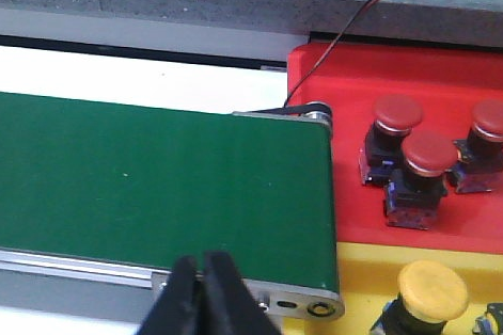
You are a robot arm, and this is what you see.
The red button seen at (429, 153) sits 0.38 metres from the camera.
The red button seen at (429, 153) is approximately 0.03 metres in width.
The physical width of the yellow cap seen at (434, 292) comes out to 0.04 metres.
